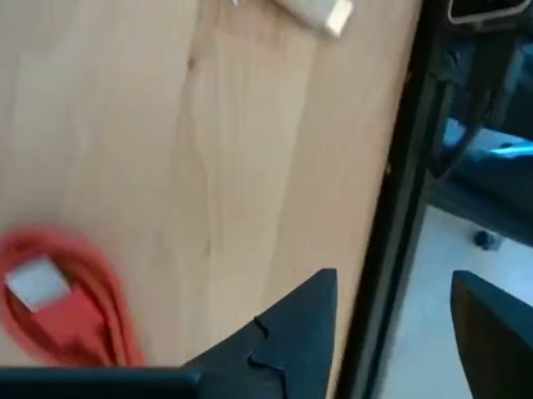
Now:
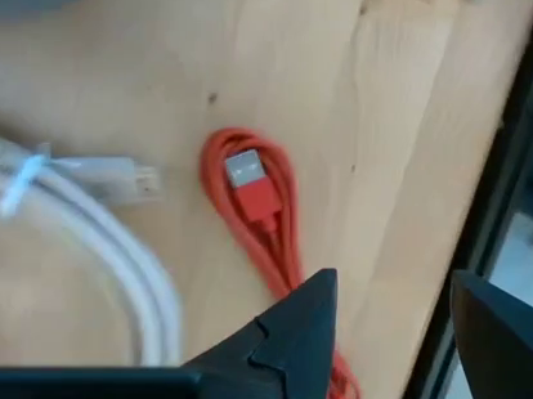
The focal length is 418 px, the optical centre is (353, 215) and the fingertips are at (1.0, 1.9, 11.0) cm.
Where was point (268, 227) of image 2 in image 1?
[89, 343]
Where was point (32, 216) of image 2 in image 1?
out of view
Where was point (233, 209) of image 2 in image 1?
[28, 337]
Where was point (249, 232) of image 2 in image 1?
[58, 358]
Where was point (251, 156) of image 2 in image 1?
[45, 266]
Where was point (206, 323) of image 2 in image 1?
out of view
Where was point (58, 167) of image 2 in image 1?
out of view
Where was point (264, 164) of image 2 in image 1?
[67, 272]
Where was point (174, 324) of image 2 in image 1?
out of view
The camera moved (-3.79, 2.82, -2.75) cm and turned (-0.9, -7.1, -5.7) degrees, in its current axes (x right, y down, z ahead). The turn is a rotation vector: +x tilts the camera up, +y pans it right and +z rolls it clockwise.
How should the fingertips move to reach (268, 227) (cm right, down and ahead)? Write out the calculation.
Match in image 1: (89, 343)
Lens distortion: small
Corrected for the turn = (89, 343) rotated by (0.9, 7.1, 5.7) degrees = (147, 305)
Disparity in x = 147 - 268 = -121 px
Pixels from centre = 147 - 353 = -206 px
Depth = (focal length * move right - pixels from centre * move ahead) / disparity = (418 * (-3.79) - (-206) * (-2.75)) / (-121) = (-1584.22 - 566.5) / (-121) = -2150.72 / (-121) = 17.8 cm
Right of the camera = (x - centre x) * depth / focal length = (268 - 353) * 17.8 / 418 = -3.6 cm
Down from the camera = (y - centre y) * depth / focal length = (227 - 215) * 17.8 / 418 = 0.5 cm
Offset = (right, down, depth) - fingertips = (-3.6, 0.5, 17.8) - (1.0, 1.9, 11.0) = (-4.6, -1.4, 6.8) cm
If I closed now, would that point be between the fingertips? no
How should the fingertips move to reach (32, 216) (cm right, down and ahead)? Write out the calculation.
Match in image 1: out of view, so can't triangulate
Depth: about 14.4 cm
Right of the camera = (x - centre x) * depth / focal length = (32 - 353) * 14.4 / 418 = -11.1 cm
Down from the camera = (y - centre y) * depth / focal length = (216 - 215) * 14.4 / 418 = 0.0 cm
Offset = (right, down, depth) - fingertips = (-11.1, 0.0, 14.4) - (1.0, 1.9, 11.0) = (-12.1, -1.9, 3.4) cm
If I closed now, would that point be between the fingertips? no
